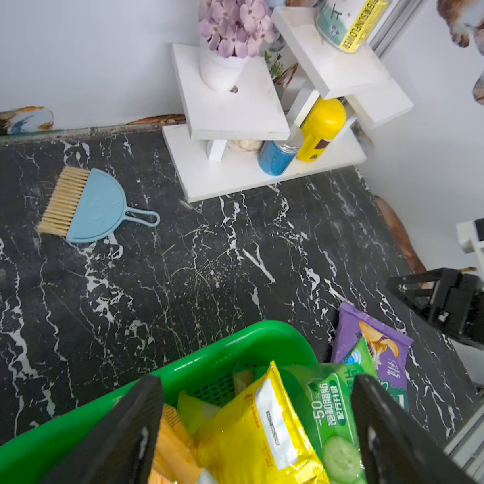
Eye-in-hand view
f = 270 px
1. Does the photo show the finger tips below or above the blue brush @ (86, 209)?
below
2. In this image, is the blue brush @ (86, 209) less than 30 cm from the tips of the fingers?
no
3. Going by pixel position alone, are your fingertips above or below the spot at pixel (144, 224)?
below
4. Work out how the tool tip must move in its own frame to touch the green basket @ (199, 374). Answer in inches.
left: 3.0, down: 8.4, forward: 6.7
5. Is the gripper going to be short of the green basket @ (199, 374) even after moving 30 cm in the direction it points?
no
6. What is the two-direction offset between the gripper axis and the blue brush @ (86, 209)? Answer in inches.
left: 10.5, down: 2.6
